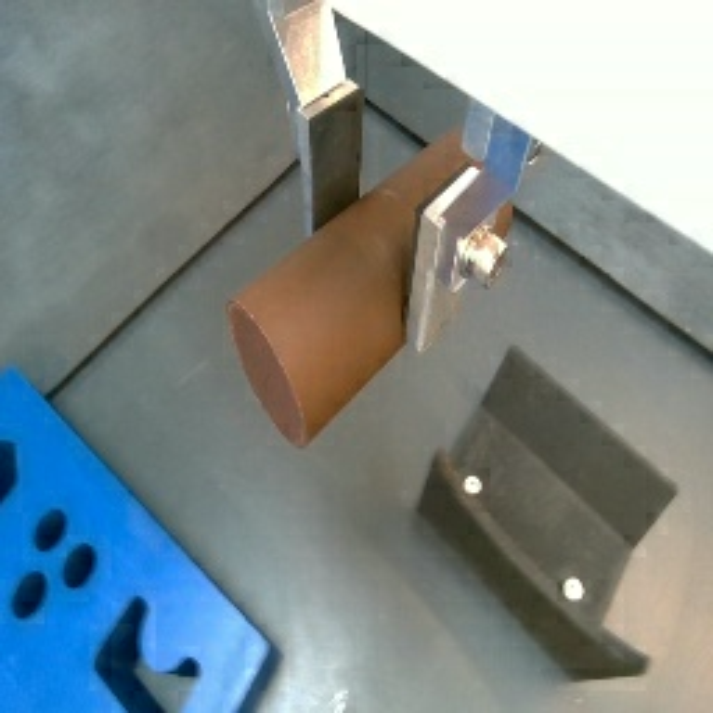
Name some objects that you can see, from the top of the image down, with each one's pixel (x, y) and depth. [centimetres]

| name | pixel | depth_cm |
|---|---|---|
| black plastic bracket | [550, 505] | 29.4 |
| blue plastic board | [101, 608] | 23.3 |

